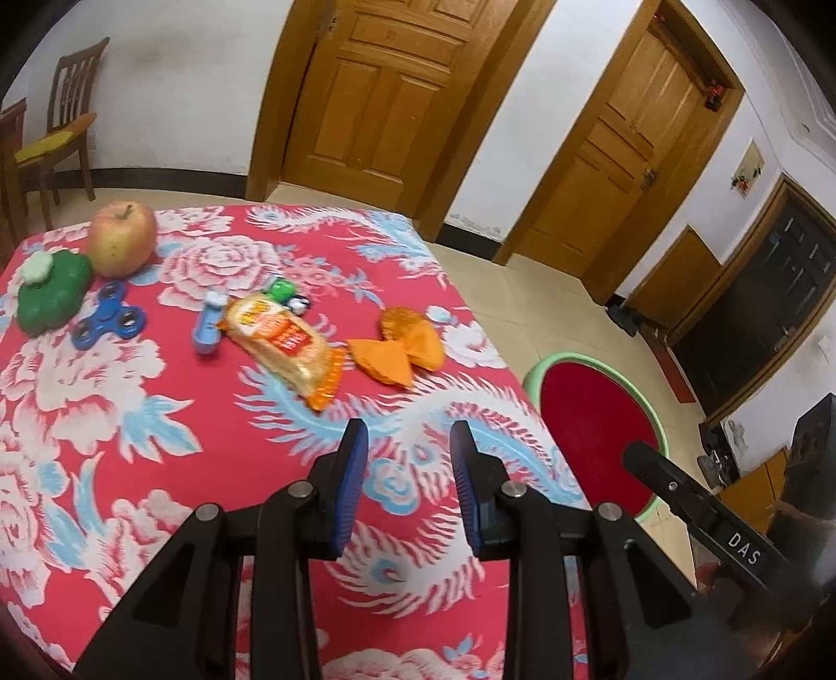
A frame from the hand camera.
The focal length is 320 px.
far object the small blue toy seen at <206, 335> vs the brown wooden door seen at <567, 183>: The brown wooden door.
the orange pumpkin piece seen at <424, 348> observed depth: 9.4 inches.
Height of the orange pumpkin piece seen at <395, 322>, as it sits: 1.0 inches.
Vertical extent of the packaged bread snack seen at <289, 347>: 0.9 inches.
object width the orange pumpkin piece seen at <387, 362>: 1.5 inches.
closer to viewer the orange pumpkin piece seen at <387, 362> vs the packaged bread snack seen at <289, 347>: The packaged bread snack.
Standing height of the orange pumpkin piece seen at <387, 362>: 0.6 inches.
